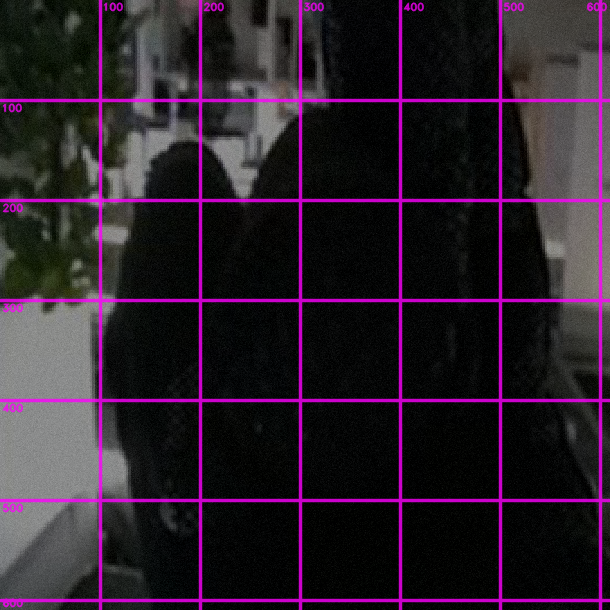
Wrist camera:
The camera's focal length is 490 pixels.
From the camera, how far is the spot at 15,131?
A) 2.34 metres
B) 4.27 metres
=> A) 2.34 metres
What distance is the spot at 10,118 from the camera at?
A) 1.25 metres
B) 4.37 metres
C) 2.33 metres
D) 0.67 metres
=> C) 2.33 metres
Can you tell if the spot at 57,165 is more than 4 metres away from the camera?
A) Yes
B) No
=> B) No
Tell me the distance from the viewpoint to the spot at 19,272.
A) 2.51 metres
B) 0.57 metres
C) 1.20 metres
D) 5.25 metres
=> A) 2.51 metres
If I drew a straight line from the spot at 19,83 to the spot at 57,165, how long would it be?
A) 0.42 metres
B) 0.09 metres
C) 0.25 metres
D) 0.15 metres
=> C) 0.25 metres
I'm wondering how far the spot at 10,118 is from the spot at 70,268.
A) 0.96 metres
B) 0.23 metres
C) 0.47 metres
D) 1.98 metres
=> C) 0.47 metres
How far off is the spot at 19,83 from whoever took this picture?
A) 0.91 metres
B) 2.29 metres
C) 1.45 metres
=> B) 2.29 metres
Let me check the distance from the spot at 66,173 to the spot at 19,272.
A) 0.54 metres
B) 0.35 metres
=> B) 0.35 metres
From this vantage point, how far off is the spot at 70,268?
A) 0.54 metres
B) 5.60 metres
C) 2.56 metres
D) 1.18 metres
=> C) 2.56 metres
